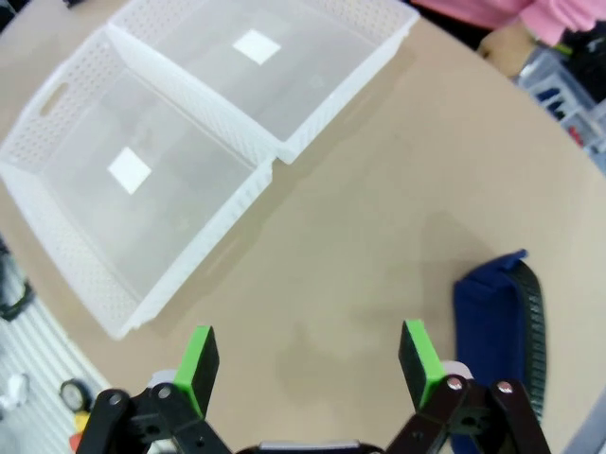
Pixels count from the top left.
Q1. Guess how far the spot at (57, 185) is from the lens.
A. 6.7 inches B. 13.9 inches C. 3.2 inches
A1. B. 13.9 inches

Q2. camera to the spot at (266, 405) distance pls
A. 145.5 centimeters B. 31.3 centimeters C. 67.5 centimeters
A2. B. 31.3 centimeters

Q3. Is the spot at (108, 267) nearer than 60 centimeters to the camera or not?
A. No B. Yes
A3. B. Yes

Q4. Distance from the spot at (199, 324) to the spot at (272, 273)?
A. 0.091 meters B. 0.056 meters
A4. A. 0.091 meters

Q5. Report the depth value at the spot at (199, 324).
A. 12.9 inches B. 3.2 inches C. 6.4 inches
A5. A. 12.9 inches

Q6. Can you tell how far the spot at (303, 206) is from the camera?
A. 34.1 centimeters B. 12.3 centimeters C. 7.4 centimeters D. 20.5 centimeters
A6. A. 34.1 centimeters

